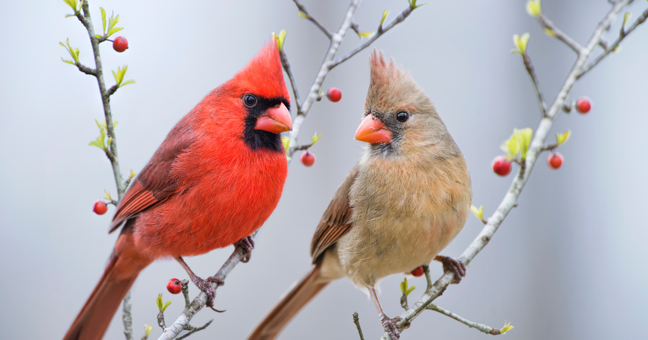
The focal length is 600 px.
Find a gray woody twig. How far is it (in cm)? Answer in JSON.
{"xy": [465, 321], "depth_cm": 32.8}
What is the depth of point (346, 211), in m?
0.385
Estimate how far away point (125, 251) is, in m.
0.381
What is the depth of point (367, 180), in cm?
37.4
